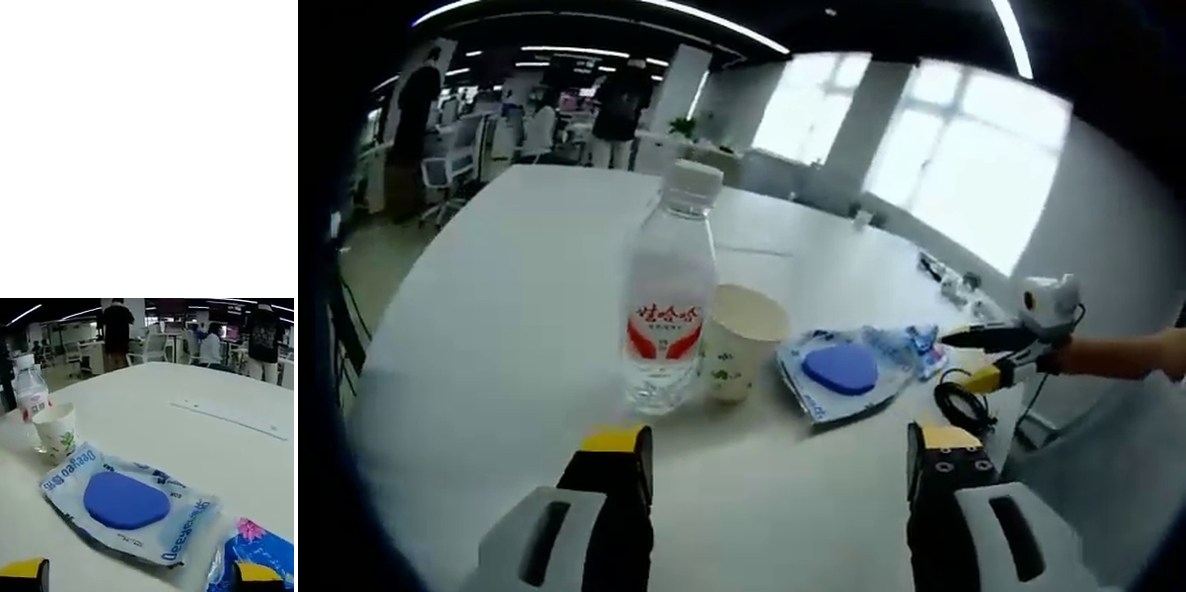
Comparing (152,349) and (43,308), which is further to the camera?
(43,308)

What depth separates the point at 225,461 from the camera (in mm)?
314

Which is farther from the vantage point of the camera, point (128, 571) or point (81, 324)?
point (81, 324)

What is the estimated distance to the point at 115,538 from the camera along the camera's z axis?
18.7 centimetres

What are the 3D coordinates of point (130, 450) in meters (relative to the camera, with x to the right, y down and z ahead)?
(-0.027, 0.009, 0.342)

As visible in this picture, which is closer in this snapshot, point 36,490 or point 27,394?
point 36,490

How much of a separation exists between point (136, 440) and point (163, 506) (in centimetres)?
17.1

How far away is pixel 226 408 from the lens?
1.677 ft

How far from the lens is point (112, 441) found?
37.0cm

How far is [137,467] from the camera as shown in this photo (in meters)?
0.288

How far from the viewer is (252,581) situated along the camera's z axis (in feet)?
0.228

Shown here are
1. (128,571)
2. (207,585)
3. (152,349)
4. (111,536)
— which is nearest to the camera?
(207,585)

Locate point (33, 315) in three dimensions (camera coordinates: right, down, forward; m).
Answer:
(-2.858, -3.540, 4.094)

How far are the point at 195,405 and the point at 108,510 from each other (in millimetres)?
390

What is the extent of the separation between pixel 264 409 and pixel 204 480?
15.59 inches

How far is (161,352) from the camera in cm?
305.4

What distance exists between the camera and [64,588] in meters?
0.147

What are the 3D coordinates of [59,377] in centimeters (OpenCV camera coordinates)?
(-184.2, -150.9, 406.9)

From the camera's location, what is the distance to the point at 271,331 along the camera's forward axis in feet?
6.139

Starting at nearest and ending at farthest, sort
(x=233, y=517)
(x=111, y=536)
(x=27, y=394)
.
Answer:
(x=111, y=536), (x=233, y=517), (x=27, y=394)

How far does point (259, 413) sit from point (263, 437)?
0.139 meters

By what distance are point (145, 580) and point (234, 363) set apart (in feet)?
11.183

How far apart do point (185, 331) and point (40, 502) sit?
12.284 feet
